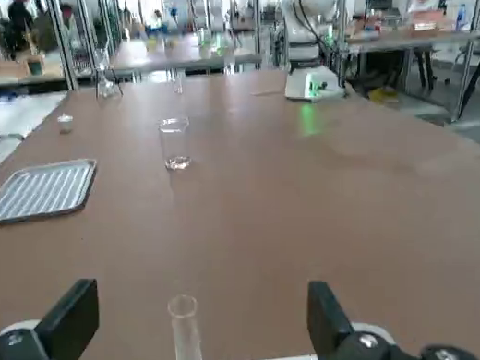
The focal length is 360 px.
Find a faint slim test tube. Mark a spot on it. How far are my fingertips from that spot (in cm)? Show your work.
Where the fingertips would meet: at (205, 285), depth ≈ 15.6 cm
Faint slim test tube: at (182, 307), depth ≈ 23.9 cm
Ahead = object depth - fingertip depth = 23.9 - 15.6 = 8.3 cm
Right of the fingertips ≈ -2.0 cm
Down from the fingertips ≈ 4.2 cm
Straight-line distance = √(ahead² + right² + down²) = √(8.3² + (-2.0)² + 4.2²) = 9.5 cm
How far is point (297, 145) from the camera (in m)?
0.928
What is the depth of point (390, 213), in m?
0.614
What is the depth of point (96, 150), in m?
1.013
